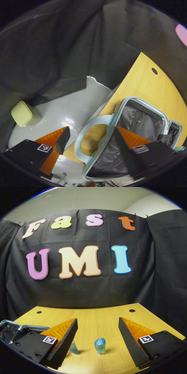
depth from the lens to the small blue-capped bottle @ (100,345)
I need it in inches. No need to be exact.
8 inches
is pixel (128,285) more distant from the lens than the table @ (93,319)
yes
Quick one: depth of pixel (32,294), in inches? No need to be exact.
28 inches
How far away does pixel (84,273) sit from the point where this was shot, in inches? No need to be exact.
28 inches
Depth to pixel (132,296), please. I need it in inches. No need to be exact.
31 inches
